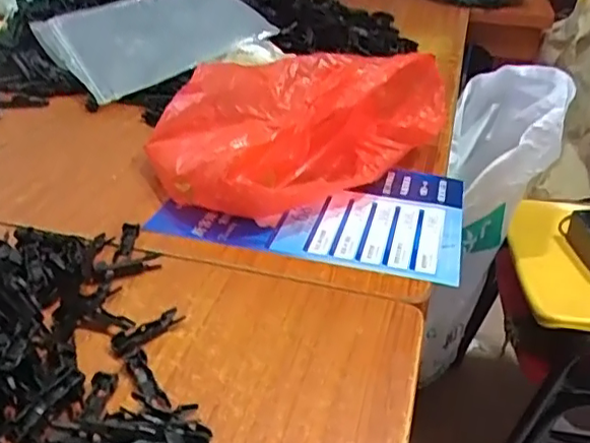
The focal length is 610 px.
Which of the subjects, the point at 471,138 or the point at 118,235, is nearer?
the point at 118,235

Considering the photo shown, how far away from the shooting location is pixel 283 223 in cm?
57.9

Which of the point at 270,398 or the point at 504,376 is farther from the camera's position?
the point at 504,376

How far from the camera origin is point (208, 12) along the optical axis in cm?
95.0

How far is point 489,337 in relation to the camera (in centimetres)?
128.8

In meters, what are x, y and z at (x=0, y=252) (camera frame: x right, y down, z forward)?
(-0.241, 0.025, 0.499)

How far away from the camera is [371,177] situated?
62.7 cm

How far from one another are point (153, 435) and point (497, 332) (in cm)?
106.9

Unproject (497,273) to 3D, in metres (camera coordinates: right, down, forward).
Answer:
(0.355, 0.092, 1.071)

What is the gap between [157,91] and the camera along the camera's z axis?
847 mm

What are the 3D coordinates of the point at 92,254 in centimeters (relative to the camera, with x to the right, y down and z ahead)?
(-17.0, 2.8, 51.4)

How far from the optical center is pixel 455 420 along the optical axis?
1.10 meters

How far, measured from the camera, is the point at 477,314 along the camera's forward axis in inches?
45.03

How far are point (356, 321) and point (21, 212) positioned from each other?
1.152 ft

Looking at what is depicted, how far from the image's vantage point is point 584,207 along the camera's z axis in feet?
3.31

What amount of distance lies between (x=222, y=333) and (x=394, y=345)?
0.407 feet

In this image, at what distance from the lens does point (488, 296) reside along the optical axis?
111.0 centimetres

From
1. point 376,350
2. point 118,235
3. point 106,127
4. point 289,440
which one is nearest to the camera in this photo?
point 289,440

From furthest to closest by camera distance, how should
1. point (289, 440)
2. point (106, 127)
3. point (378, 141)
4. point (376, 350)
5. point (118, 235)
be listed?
1. point (106, 127)
2. point (378, 141)
3. point (118, 235)
4. point (376, 350)
5. point (289, 440)

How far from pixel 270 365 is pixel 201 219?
0.20m

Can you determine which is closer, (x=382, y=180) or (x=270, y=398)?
(x=270, y=398)

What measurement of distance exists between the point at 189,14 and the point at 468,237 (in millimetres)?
545

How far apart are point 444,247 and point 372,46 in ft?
1.99
